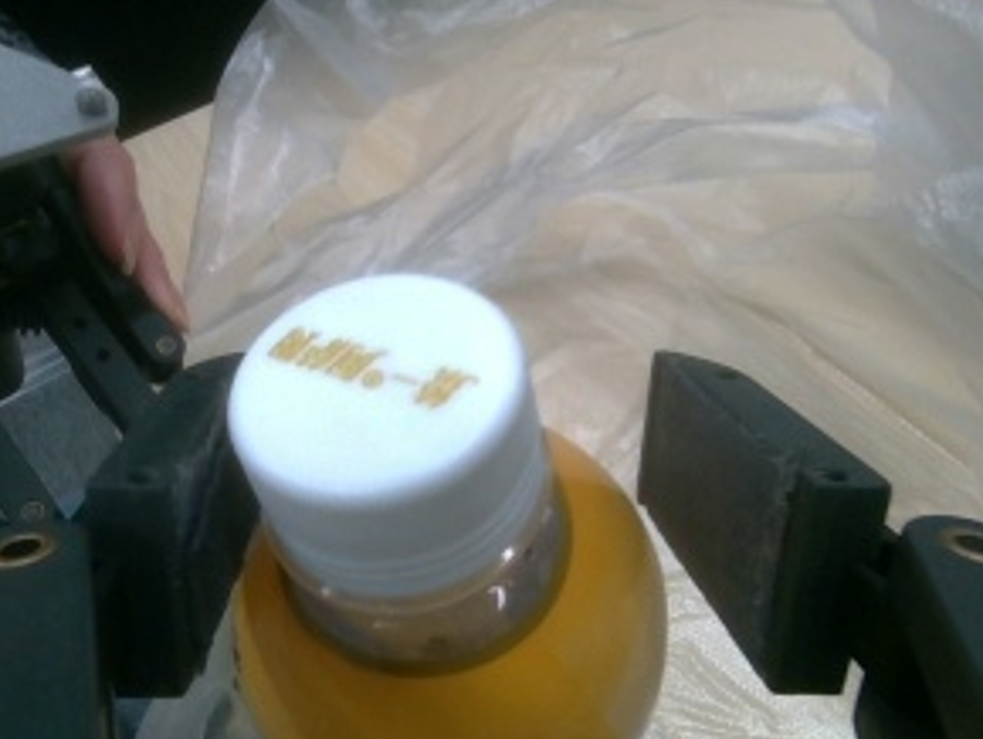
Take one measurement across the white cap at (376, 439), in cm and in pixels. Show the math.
Real size ≈ 2.7 cm
Opposite edges: (248, 472), (534, 401)
Apparent size = √((534 − 248)² + (472 − 401)²) = 295 px
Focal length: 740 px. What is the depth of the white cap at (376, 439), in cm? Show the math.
Distance = focal length × real size / apparent size = 740 × 2.7 / 295 = 6.8 cm
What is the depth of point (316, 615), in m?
0.068
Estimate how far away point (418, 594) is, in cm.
6.4
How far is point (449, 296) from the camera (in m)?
0.075
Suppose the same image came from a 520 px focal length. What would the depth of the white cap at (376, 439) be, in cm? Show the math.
Distance = focal length × real size / apparent size = 520 × 2.7 / 295 = 4.8 cm
